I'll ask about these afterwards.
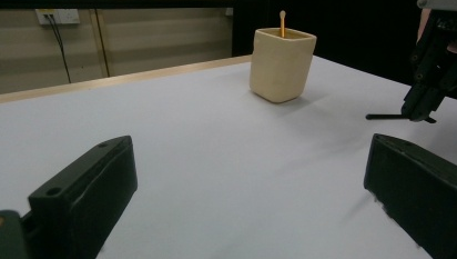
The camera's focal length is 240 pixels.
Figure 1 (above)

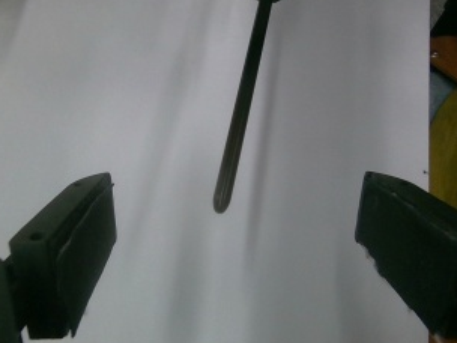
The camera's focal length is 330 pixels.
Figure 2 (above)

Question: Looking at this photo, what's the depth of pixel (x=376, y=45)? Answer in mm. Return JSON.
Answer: {"answer_mm": 210}

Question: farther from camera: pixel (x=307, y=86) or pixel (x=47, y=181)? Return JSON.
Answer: {"answer": "pixel (x=307, y=86)"}

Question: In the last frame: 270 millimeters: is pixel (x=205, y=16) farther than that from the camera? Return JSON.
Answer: {"answer": false}

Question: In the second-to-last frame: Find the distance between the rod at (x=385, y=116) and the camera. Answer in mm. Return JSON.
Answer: {"answer_mm": 410}

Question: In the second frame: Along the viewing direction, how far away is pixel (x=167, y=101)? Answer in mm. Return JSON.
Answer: {"answer_mm": 189}

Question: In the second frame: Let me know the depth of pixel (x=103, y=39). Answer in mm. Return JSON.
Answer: {"answer_mm": 197}

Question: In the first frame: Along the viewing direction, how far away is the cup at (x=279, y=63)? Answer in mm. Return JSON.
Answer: {"answer_mm": 382}

